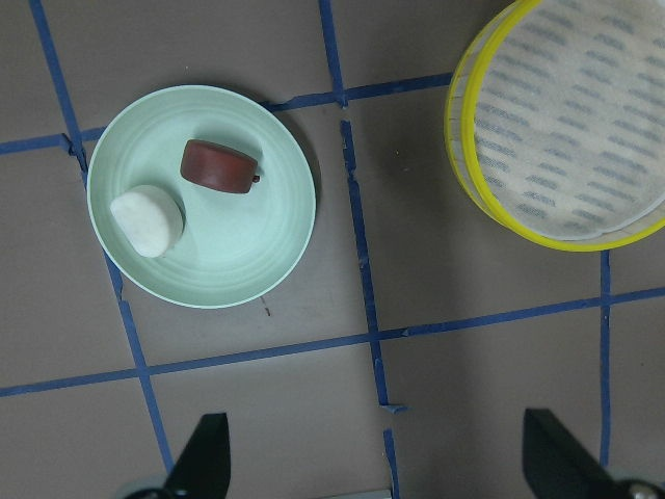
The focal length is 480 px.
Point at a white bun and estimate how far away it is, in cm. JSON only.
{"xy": [147, 220], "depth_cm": 41.3}
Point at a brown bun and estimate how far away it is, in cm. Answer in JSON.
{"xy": [218, 166], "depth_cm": 40.0}
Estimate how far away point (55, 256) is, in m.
0.462
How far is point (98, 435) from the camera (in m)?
0.515
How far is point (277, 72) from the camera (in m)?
0.425
